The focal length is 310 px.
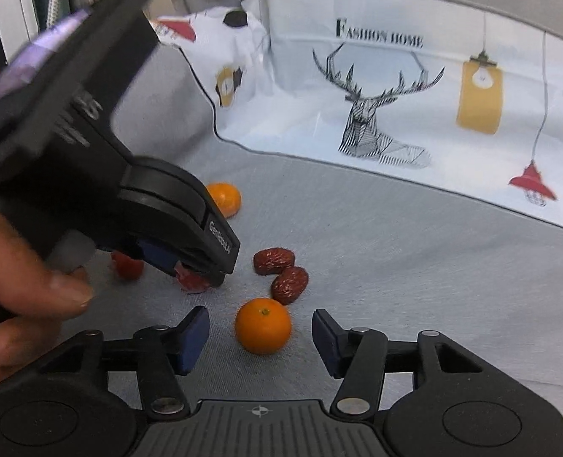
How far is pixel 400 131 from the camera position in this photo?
15.62 inches

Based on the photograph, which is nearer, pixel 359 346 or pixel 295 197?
pixel 359 346

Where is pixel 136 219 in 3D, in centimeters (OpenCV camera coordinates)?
(-5.7, -0.4, 11.6)

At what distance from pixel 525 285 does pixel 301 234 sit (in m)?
0.226

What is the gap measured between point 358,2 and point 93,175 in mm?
450

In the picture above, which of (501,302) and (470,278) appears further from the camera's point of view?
(470,278)

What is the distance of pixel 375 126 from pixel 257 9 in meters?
0.280

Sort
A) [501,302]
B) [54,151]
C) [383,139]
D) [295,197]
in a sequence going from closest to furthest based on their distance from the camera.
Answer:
[54,151] < [501,302] < [295,197] < [383,139]

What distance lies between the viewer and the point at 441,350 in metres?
0.081

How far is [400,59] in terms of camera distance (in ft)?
1.267

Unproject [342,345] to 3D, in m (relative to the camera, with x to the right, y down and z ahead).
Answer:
(0.020, 0.037, 0.094)

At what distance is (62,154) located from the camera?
76mm

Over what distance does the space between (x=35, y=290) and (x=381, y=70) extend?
47.1 cm

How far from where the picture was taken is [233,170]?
14.90 inches

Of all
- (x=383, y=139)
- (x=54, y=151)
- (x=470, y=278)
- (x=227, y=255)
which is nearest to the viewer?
(x=54, y=151)

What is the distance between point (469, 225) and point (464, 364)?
267 mm

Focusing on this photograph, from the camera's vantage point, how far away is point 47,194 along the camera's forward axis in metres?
0.088

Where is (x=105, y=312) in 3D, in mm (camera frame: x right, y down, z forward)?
(-154, 73, 239)

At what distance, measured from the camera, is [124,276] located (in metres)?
0.261

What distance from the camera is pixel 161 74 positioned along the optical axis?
310 millimetres

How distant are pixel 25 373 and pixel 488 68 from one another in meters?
0.517

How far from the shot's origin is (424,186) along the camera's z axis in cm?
34.4

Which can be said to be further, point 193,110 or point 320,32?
point 320,32
